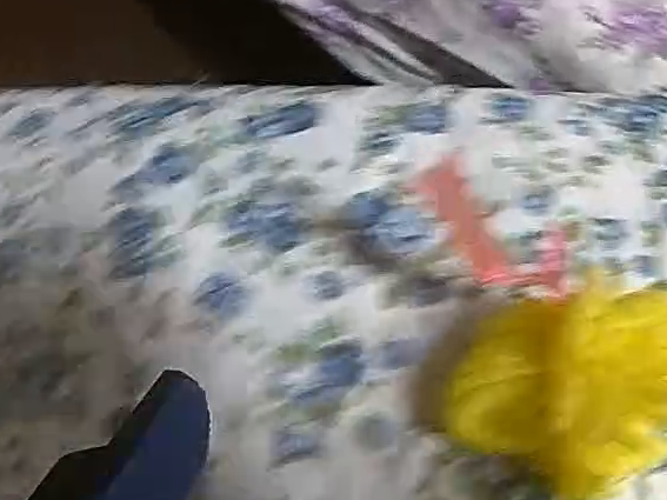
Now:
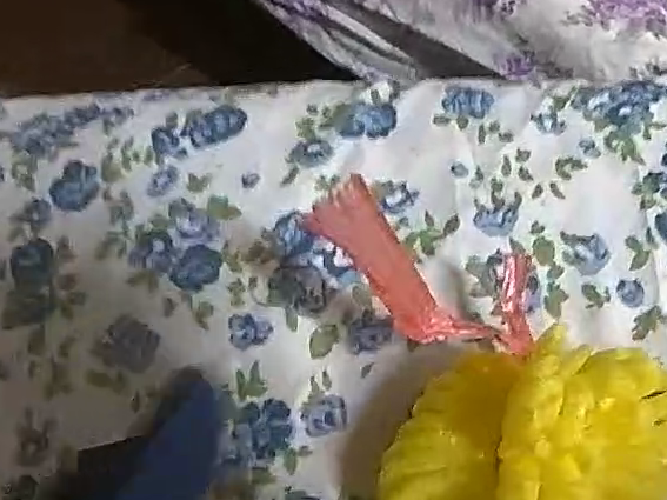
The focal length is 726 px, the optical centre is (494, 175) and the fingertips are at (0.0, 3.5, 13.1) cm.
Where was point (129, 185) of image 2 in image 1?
[218, 165]
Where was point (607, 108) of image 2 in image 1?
[625, 117]
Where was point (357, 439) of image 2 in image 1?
[424, 371]
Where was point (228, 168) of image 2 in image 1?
[305, 154]
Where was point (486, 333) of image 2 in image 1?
[527, 292]
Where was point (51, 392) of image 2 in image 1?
[146, 337]
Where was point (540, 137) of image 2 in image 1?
[570, 138]
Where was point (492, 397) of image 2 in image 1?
[542, 328]
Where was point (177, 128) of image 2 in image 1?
[257, 119]
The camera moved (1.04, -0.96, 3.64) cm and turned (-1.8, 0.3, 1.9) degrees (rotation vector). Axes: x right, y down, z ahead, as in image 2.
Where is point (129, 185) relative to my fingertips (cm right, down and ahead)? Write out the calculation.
Same point in image 1: (218, 165)
Lens distortion: too large to triangulate
Estimated depth ~ 17.1 cm
Right of the camera ~ -9.4 cm
Down from the camera ~ 0.3 cm
Offset = (right, down, depth) - fingertips = (-9.4, 0.3, 17.1) - (0.0, 3.5, 13.1) = (-9.4, -3.2, 4.0) cm
Between the fingers? no
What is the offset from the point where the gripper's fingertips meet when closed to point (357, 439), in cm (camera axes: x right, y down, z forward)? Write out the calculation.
Same point in image 1: (424, 371)
Lens distortion: too large to triangulate
Estimated depth ~ 13.9 cm
Right of the camera ~ -2.8 cm
Down from the camera ~ 5.4 cm
Offset = (right, down, depth) - fingertips = (-2.8, 5.4, 13.9) - (0.0, 3.5, 13.1) = (-2.8, 1.9, 0.8) cm
Between the fingers? no
